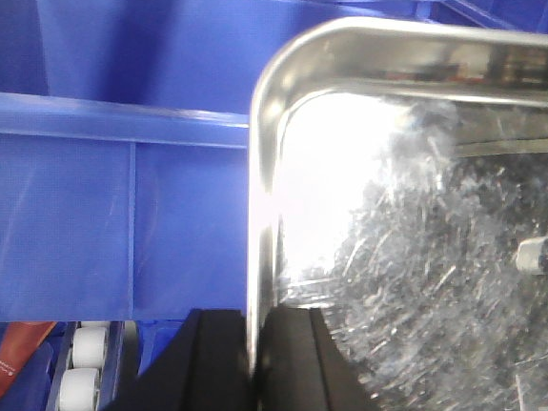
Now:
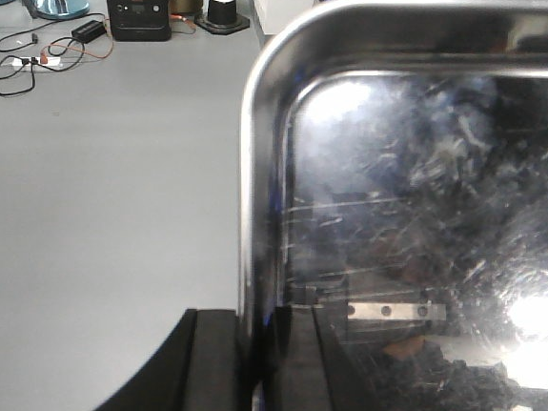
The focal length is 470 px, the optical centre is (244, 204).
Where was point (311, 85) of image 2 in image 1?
[300, 101]
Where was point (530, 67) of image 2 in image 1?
[491, 93]
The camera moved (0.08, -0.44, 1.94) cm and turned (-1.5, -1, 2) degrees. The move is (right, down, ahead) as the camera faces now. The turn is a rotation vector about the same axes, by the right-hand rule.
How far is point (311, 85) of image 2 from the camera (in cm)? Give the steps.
In image 1: (300, 101)
Lens distortion: small
Without the rotation = (300, 101) rotated by (1.5, 1, -2) degrees = (305, 86)
Disparity in x = 305 - 311 = -6 px, too small to triangulate
Depth by eye ≈ 14.5 cm
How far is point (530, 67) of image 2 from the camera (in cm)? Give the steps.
In image 1: (491, 93)
Lens distortion: small
Without the rotation = (491, 93) rotated by (1.5, 1, -2) degrees = (499, 70)
Disparity in x = 499 - 530 = -31 px
Pixels from centre = 499 - 244 = 255 px
Depth = (focal length · move right - pixels from centre · move ahead) / disparity = (470 · 0.08 - 255 · 1.94) / (-31) = (37.6 - 494.7) / (-31) = -457.1 / (-31) = 14.7 cm
